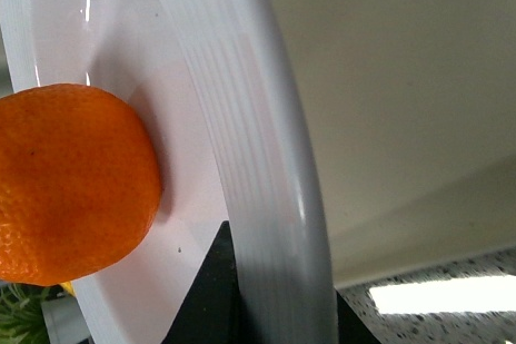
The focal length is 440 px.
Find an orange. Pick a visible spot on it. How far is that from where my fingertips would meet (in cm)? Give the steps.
Where the fingertips would meet: pixel (237, 234), depth ~ 10.0 cm
Orange: pixel (55, 174), depth ~ 13.4 cm
Ahead = object depth - fingertip depth = 13.4 - 10.0 = 3.4 cm
Right of the fingertips ~ -5.3 cm
Down from the fingertips ~ -1.0 cm
Total distance = sqrt(ahead**2 + right**2 + down**2) = sqrt(3.4**2 + (-5.3)**2 + (-1.0)**2) = 6.4 cm
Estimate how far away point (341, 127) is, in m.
0.159
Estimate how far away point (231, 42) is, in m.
0.057
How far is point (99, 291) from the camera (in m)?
0.196
